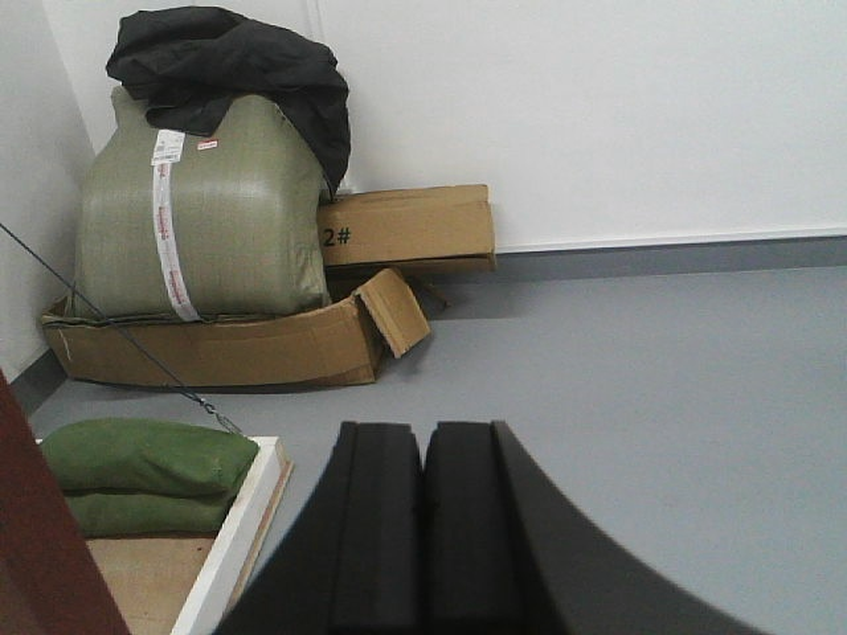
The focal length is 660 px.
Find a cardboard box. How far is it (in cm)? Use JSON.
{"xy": [433, 230], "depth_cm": 179.0}
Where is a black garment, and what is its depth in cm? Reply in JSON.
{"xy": [187, 58], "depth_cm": 161.6}
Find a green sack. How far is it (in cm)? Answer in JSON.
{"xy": [139, 455], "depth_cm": 126.2}
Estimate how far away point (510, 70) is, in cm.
183.7
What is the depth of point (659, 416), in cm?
149.3
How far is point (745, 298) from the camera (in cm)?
189.4
